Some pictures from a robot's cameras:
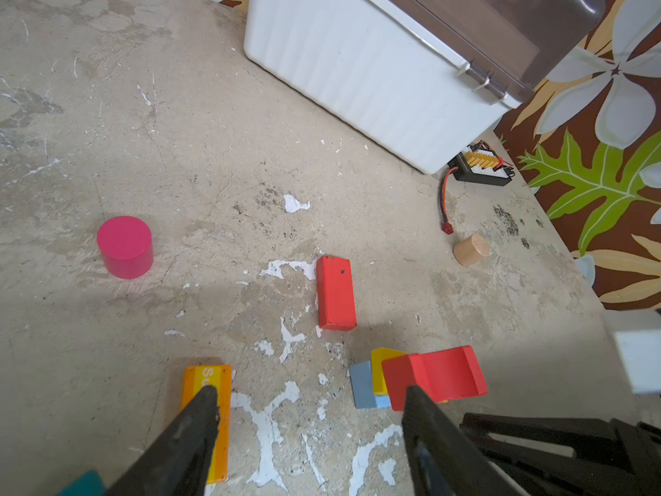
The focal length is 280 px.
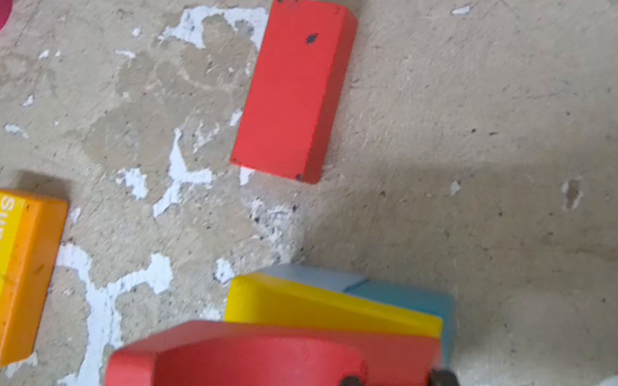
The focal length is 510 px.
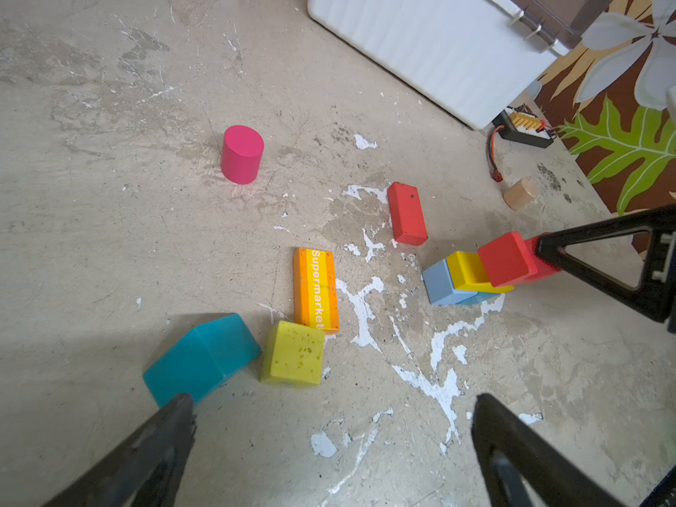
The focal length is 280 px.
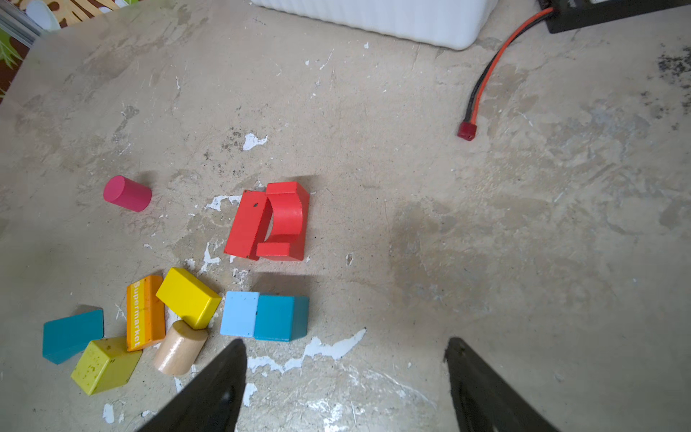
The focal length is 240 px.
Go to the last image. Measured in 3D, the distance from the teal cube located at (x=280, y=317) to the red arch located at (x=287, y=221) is 78 mm.
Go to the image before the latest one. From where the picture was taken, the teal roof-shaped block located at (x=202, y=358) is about 145 mm away.
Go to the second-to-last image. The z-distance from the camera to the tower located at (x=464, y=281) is 230 mm.
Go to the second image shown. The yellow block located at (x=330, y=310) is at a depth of 141 mm.
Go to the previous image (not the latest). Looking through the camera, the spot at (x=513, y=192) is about 389 mm away.
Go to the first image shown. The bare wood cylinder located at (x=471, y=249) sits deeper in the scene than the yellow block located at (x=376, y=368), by 149 mm.
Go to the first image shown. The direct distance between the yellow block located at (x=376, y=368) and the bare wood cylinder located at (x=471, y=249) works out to 218 mm.
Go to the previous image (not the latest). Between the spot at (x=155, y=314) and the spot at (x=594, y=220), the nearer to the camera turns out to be the spot at (x=155, y=314).
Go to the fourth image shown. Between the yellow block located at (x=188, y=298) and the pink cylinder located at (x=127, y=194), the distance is 138 mm.
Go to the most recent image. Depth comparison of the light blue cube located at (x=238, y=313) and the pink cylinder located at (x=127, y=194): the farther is the pink cylinder.
